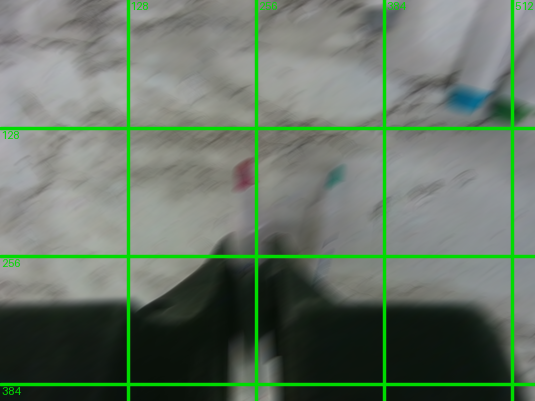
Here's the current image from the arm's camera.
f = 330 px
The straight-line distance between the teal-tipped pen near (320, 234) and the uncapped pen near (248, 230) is 58 millimetres.
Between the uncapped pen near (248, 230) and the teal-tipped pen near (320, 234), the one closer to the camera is the uncapped pen.
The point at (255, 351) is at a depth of 122 millimetres.
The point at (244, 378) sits 128 millimetres from the camera.
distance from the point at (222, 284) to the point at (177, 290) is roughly 13 millimetres
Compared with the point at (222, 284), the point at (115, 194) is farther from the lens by 85 millimetres.
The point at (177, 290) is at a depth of 86 millimetres.
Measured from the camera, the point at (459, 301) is 161 millimetres away.
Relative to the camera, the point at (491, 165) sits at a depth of 132 millimetres.
